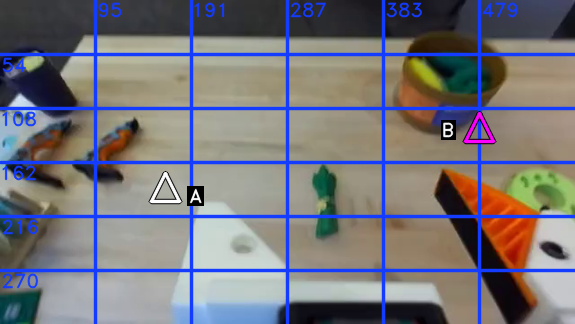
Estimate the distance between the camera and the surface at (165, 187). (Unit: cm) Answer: I'd say 48.7 centimeters.
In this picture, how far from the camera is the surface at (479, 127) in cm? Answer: Looks like 52.0 centimeters.
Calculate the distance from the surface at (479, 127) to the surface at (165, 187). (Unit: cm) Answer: I get 49.8 centimeters.
